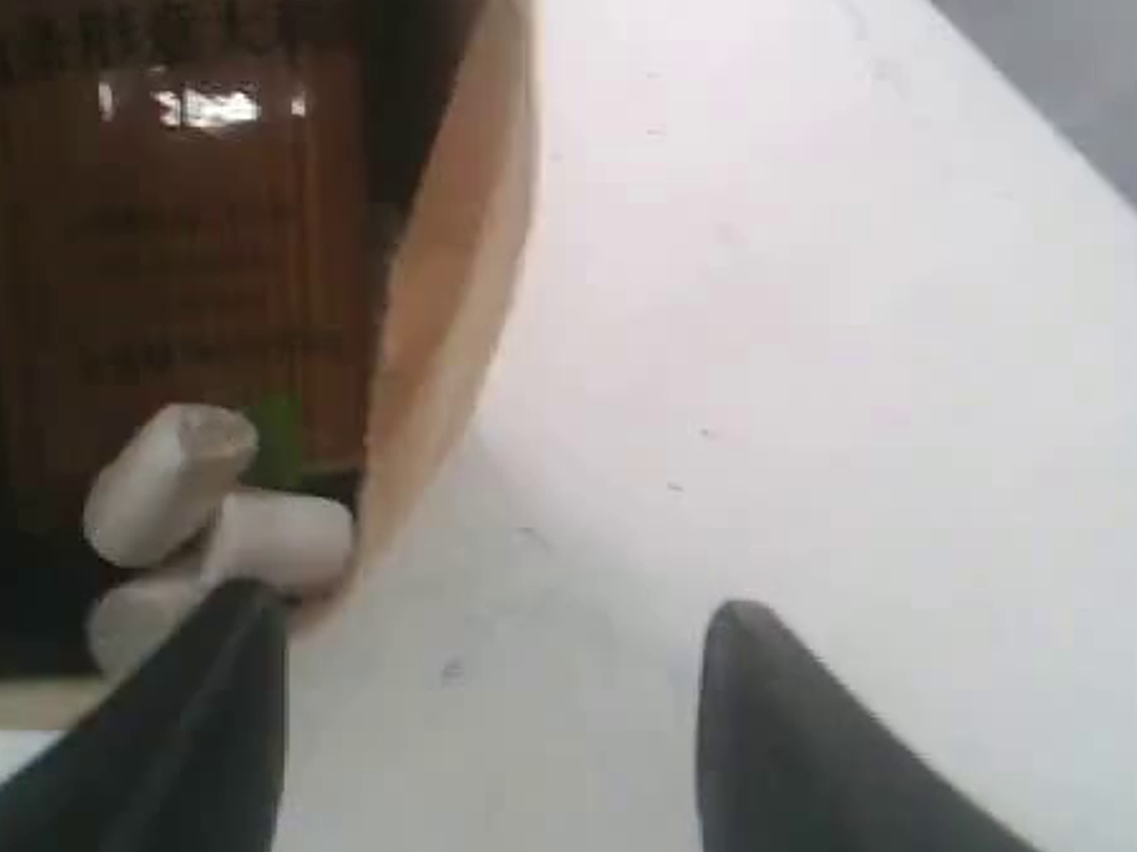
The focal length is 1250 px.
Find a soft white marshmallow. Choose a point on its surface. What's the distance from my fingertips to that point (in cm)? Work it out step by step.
Where the fingertips would meet: pixel (496, 684), depth ≈ 12.0 cm
Soft white marshmallow: pixel (158, 495), depth ≈ 24.9 cm
Forward = object depth - fingertip depth = 24.9 - 12.0 = 12.9 cm
Right of the fingertips ≈ -6.8 cm
Down from the fingertips ≈ -0.3 cm
Total distance = √(forward² + right² + down²) = √(12.9² + (-6.8)² + (-0.3)²) = 14.6 cm
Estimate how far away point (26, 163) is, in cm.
22.8
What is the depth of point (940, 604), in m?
0.435
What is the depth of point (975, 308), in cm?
46.8
